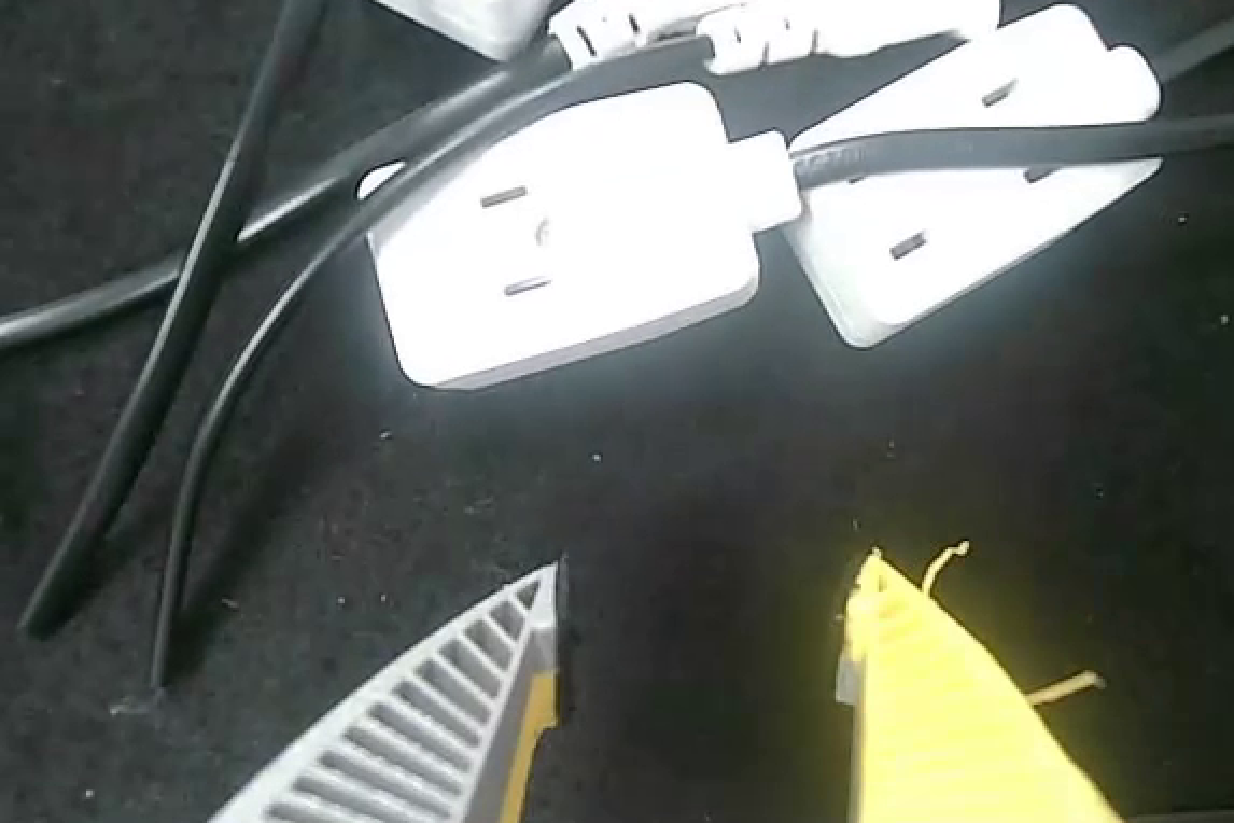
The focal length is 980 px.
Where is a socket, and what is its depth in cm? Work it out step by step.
Location: (571, 238)
Opposite edges: (380, 288), (776, 176)
Span in pixels = sqrt((776 - 380)^2 + (288 - 176)^2) = 412 px
Physical span: about 5.5 cm
Distance = focal length * physical span / span in pixels = 980 * 5.5 / 412 = 13.1 cm
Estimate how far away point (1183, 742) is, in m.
0.15
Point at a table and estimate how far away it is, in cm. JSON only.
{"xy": [1207, 604], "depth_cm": 15.5}
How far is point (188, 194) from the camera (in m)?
0.15
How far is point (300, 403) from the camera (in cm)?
15.2
